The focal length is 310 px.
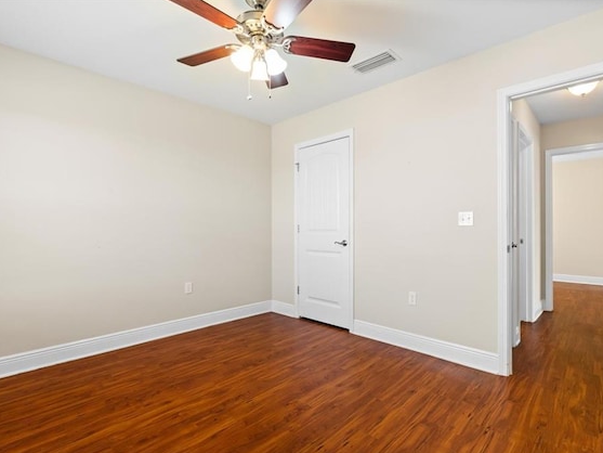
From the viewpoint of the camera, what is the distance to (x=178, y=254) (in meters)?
3.53

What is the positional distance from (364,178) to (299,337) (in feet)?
5.98

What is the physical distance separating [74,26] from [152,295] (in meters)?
2.36

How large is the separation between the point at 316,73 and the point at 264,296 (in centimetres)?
286

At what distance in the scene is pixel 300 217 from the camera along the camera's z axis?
13.4 ft

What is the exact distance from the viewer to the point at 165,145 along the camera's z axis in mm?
3444

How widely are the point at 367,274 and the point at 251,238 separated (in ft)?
5.55

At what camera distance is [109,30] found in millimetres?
2368

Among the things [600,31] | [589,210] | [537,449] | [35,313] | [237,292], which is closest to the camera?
[537,449]

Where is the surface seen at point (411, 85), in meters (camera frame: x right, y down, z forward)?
(1.06, -1.35, 2.94)

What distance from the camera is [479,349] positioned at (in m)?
2.46

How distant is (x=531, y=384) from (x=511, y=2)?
2592 millimetres

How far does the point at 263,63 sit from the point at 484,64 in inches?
71.1

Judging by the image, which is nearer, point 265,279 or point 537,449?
point 537,449

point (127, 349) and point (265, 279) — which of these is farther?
point (265, 279)

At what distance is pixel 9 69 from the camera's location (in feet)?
8.56

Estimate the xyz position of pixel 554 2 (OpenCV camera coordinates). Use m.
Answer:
(1.59, -1.41, 1.89)

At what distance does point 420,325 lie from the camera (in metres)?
2.84

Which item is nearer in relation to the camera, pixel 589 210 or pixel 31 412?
pixel 31 412

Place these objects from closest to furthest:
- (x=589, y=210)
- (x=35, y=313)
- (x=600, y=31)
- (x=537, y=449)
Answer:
(x=537, y=449) → (x=600, y=31) → (x=35, y=313) → (x=589, y=210)

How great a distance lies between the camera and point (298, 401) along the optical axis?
2.06 m

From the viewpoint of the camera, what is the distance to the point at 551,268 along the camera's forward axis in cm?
413

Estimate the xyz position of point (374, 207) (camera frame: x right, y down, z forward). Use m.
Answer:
(0.76, -0.20, 3.24)
